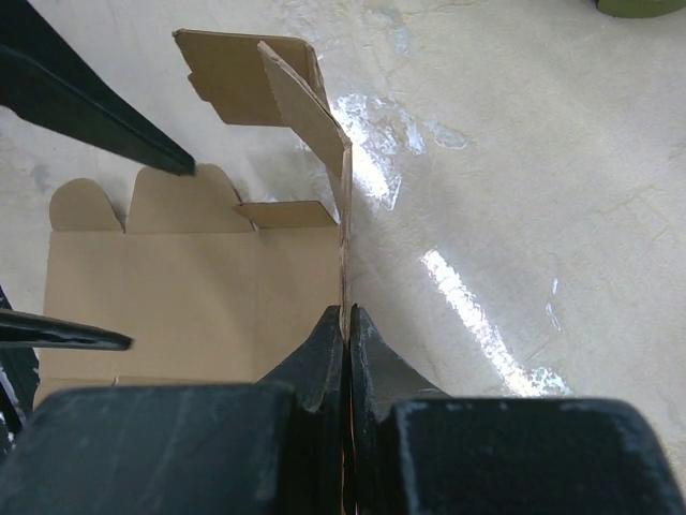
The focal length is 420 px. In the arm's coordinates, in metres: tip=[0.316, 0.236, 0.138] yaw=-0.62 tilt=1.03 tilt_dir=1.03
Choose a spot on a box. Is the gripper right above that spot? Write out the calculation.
Box: pixel (218, 281)
Where the gripper would land: (374, 320)
Gap right in the image ≈ -0.107 m
Gap up in the image ≈ 0.026 m
Image right, in the arm's axes = (cos(yaw), sin(yaw)) = (cos(-0.62), sin(-0.62)) = (0.814, -0.581)
Image up, in the arm's axes = (-sin(yaw), cos(yaw)) = (0.581, 0.814)
Move = gap right × image right + gap up × image up = -0.107 × (0.814, -0.581) + 0.026 × (0.581, 0.814) = (-0.072, 0.083) m
New position = tip + move = (0.316, 0.236) + (-0.072, 0.083) = (0.244, 0.319) m
Distance to move = √((-0.072)² + 0.083²) = 0.110 m
Lined up (within 0.02 m)? 0.110 ≥ 0.02, so no
